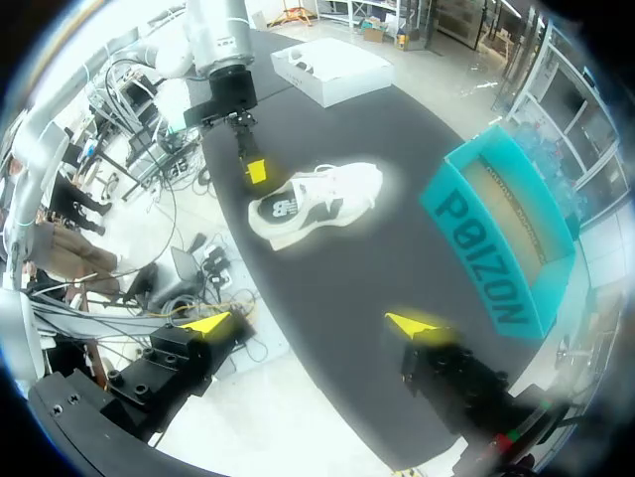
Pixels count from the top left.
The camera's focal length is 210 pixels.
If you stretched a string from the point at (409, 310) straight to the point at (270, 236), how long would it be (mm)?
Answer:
310 mm
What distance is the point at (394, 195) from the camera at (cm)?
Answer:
44.3 cm
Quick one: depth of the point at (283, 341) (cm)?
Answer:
99.9 cm
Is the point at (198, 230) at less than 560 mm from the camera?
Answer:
no
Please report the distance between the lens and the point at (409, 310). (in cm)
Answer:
37.1 cm
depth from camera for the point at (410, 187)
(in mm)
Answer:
442 mm
